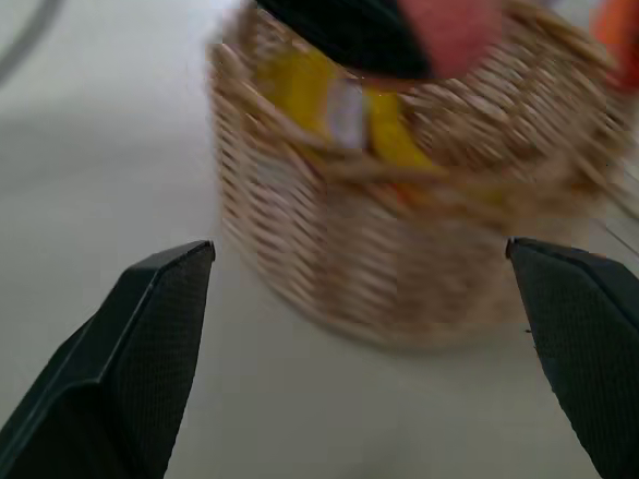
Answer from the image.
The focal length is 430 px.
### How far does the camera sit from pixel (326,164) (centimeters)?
13.3 centimeters

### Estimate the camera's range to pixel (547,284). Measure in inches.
3.3 inches

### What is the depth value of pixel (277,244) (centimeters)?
17.7 centimeters

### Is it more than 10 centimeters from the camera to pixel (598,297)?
no

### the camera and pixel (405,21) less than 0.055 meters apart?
no

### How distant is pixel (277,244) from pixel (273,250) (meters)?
0.005 meters

